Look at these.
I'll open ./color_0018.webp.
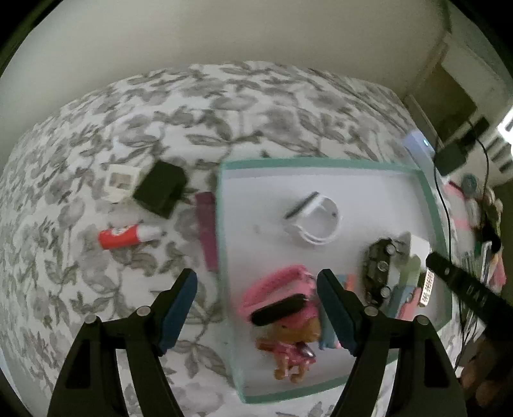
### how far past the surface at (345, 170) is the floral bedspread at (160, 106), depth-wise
approximately 3.5 cm

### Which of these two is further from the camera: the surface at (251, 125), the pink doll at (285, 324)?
the surface at (251, 125)

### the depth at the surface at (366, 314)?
approximately 6.7 cm

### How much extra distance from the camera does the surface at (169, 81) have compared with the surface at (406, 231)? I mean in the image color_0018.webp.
approximately 6.8 cm

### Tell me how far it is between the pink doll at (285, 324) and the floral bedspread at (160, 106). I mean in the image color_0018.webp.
approximately 33.8 cm

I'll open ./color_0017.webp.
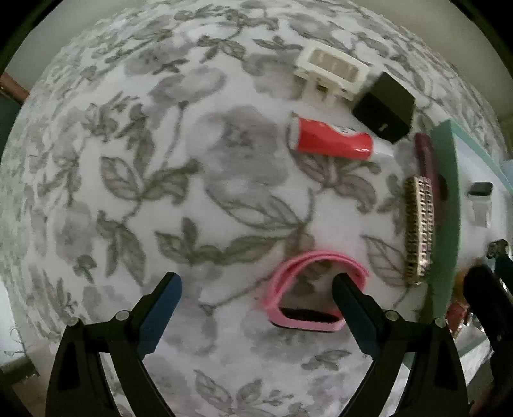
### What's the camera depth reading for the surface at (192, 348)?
approximately 11.3 cm

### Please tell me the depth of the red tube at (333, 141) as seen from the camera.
approximately 10.1 cm

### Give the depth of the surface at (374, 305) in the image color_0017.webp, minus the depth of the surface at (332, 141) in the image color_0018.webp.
-17.2 cm

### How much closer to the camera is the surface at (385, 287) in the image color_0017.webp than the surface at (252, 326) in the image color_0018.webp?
5.1 cm

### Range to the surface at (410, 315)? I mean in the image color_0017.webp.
approximately 11.3 cm

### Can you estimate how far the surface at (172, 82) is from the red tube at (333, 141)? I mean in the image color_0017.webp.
approximately 13.9 cm

